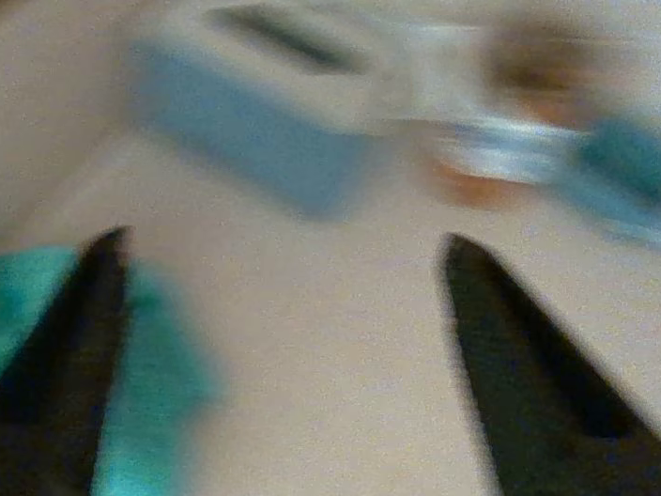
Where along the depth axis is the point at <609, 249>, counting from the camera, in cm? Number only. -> 47.8
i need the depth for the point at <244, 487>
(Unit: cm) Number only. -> 31.6
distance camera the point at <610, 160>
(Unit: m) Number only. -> 0.485
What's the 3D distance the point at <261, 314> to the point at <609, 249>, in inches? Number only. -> 10.5
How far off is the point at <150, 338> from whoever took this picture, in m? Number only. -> 0.309
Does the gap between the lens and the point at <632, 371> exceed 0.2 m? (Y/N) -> Y.
